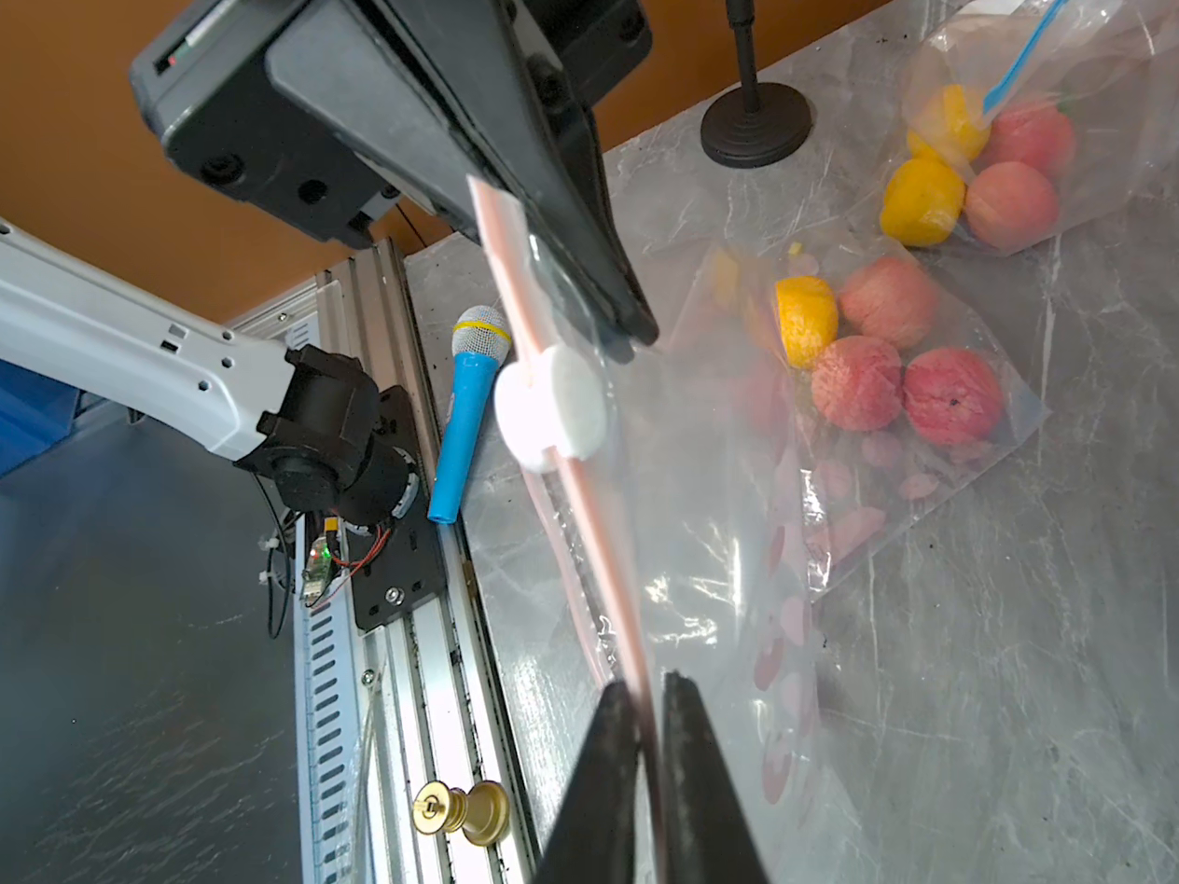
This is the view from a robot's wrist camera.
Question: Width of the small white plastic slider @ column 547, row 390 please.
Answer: Approximately 15 mm.

